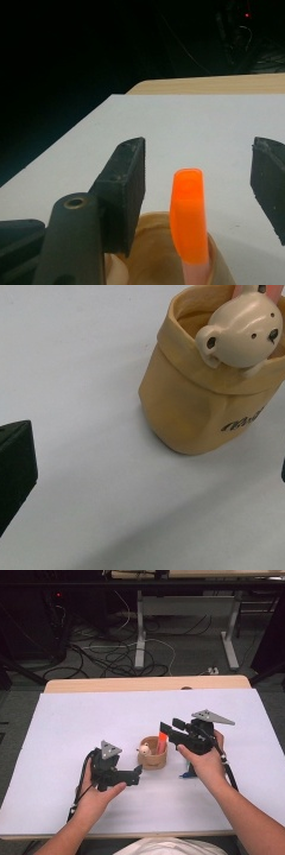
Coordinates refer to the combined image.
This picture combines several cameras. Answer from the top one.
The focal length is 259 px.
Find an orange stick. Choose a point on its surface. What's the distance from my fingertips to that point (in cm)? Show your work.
Where the fingertips would meet: pixel (195, 161), depth ≈ 11.2 cm
Orange stick: pixel (189, 223), depth ≈ 11.2 cm
Forward = object depth - fingertip depth = 11.2 - 11.2 = 0.0 cm
Right of the fingertips ≈ -0.3 cm
Down from the fingertips ≈ 2.7 cm
Distance = √(forward² + right² + down²) = √(0.0² + (-0.3)² + 2.7²) = 2.7 cm
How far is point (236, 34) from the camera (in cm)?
173.8
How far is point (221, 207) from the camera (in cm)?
25.0
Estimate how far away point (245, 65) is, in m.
1.67
